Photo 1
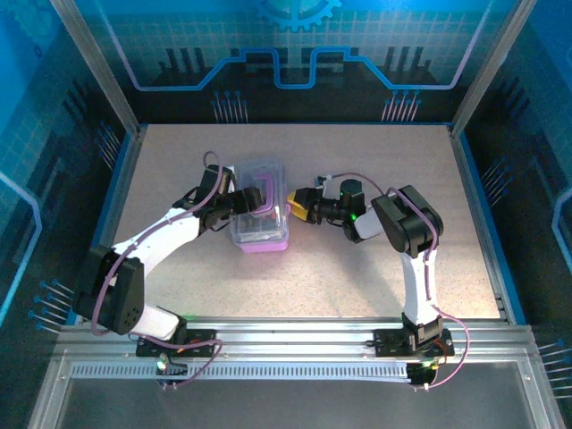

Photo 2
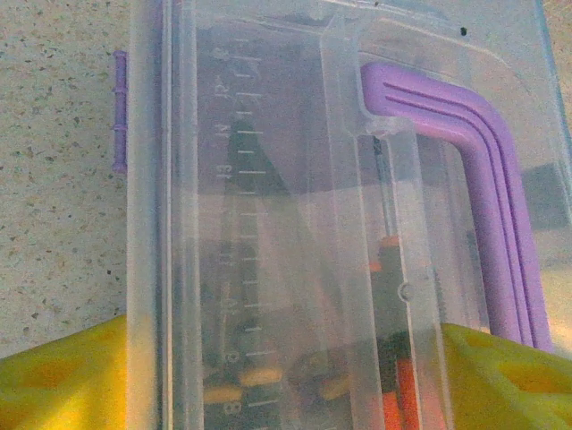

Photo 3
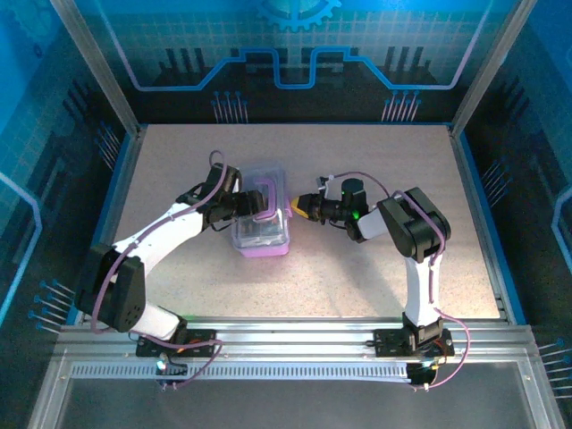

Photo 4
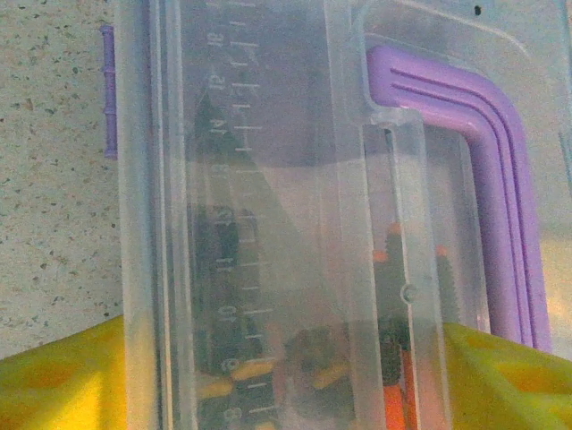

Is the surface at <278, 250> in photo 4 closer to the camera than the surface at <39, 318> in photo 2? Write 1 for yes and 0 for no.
1
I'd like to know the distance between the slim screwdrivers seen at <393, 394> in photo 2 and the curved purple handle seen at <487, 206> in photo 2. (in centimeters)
About 7.1 centimetres
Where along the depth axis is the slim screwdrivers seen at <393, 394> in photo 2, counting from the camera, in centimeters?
About 8.9 centimetres
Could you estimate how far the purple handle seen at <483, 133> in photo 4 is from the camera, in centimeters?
About 11.4 centimetres
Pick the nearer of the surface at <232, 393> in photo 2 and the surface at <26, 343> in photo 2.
The surface at <232, 393> in photo 2
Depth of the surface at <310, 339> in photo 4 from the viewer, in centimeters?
About 9.3 centimetres
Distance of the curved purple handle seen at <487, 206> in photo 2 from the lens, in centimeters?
About 11.9 centimetres
